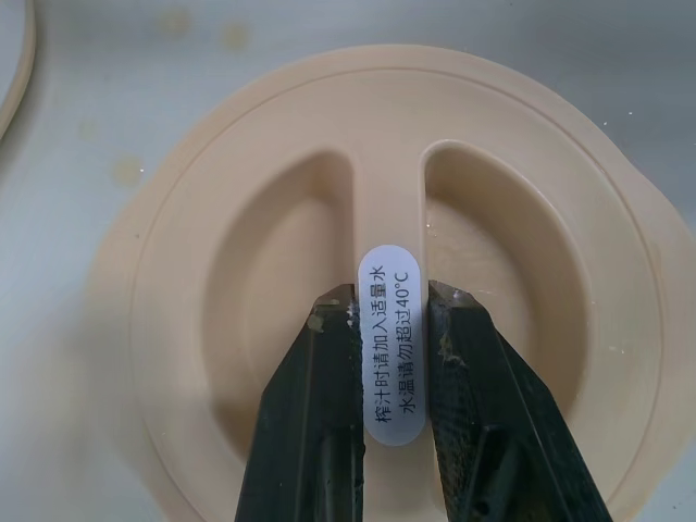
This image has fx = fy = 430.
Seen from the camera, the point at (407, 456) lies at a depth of 8.7 centimeters.
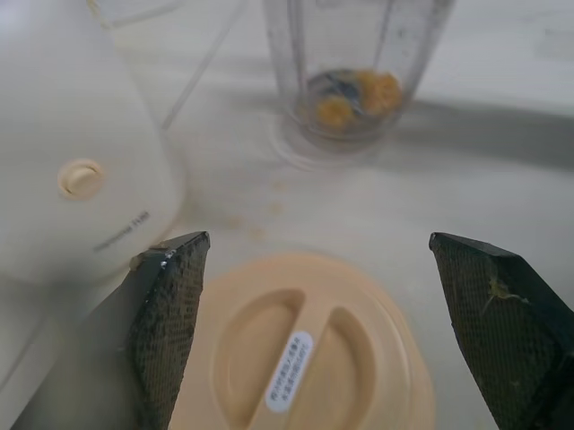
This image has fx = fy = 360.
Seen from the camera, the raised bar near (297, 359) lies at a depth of 17.7 centimeters.
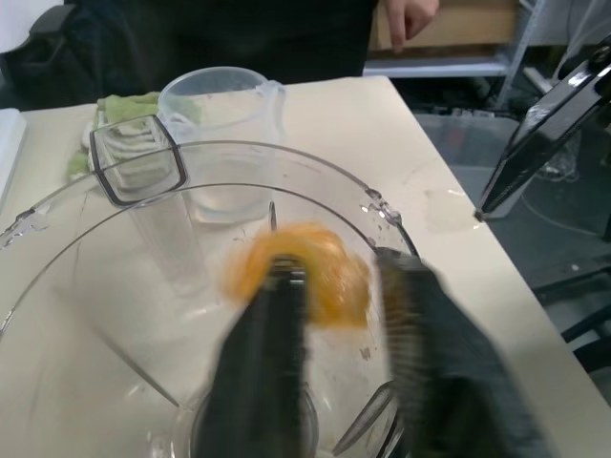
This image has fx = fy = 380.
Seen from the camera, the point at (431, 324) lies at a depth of 7.0 centimeters.
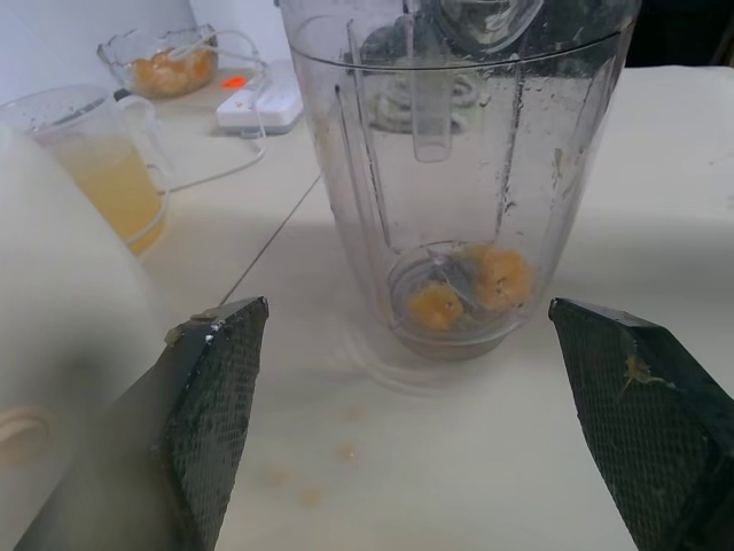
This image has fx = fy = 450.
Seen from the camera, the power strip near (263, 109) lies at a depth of 47.5 centimeters.
